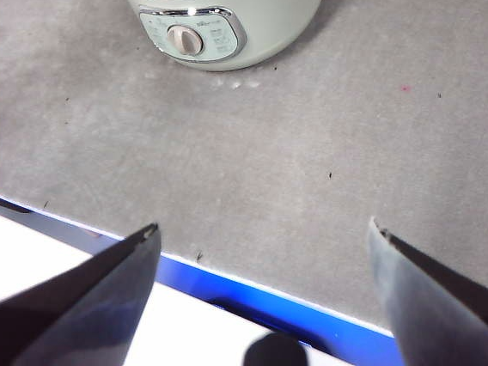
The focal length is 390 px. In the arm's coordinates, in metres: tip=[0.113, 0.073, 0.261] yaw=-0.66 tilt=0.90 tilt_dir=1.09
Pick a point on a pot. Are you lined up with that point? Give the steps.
Pot: at (222, 18)
Spot straight below the gripper: (326, 321)
Error right in the image: about -0.080 m
Error up in the image: about 0.275 m
Image right, in the arm's axes = (cos(yaw), sin(yaw)) = (cos(-0.66), sin(-0.66)) = (0.790, -0.613)
Image up, in the arm's axes = (-sin(yaw), cos(yaw)) = (0.613, 0.790)
Move = error right * image right + error up * image up = -0.080 * (0.790, -0.613) + 0.275 * (0.613, 0.790) = (0.105, 0.266) m
New position = tip + move = (0.113, 0.073) + (0.105, 0.266) = (0.218, 0.339) m
Length of the move = sqrt(0.105^2 + 0.266^2) = 0.286 m
Lined up (within 0.02 m)? 0.286 >= 0.02, so no
